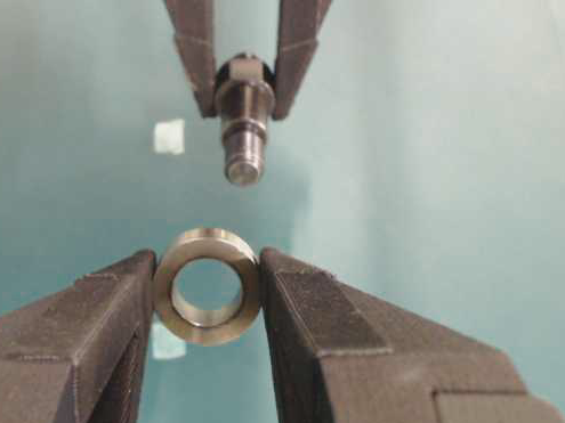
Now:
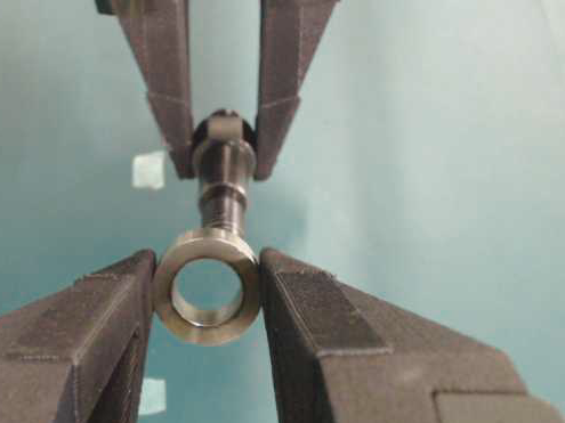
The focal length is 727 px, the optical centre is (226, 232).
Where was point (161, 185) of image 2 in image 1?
[181, 151]
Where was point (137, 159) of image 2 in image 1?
[157, 126]
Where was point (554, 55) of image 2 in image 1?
[554, 35]
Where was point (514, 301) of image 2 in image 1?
[513, 264]
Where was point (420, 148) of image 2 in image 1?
[426, 120]
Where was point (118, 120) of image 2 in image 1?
[138, 90]
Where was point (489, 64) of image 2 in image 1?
[492, 42]
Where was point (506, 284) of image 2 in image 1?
[506, 248]
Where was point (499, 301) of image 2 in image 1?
[499, 263]
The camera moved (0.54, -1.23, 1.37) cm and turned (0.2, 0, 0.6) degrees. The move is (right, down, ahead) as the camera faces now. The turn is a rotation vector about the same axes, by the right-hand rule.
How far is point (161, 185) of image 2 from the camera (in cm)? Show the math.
Match in image 1: (181, 151)
Lens distortion: small
With the camera's turn undone = (181, 151) rotated by (-0.2, 0, -0.6) degrees = (180, 154)
Shift in y = 154 - 185 = -31 px
Pixels from centre = 154 - 232 = -78 px
Depth = (focal length · move down - pixels from centre · move ahead) / shift = (727 · (-1.23) - (-78) · 1.37) / (-31) = (-894.21 - (-106.86)) / (-31) = -787.35 / (-31) = 25.4 cm
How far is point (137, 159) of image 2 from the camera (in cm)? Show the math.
Match in image 1: (157, 126)
Lens distortion: small
With the camera's turn undone = (157, 126) rotated by (-0.2, 0, -0.6) degrees = (156, 129)
Shift in y = 129 - 159 = -30 px
Pixels from centre = 129 - 232 = -103 px
Depth = (focal length · move down - pixels from centre · move ahead) / shift = (727 · (-1.23) - (-103) · 1.37) / (-30) = (-894.21 - (-141.11)) / (-30) = -753.1 / (-30) = 25.1 cm
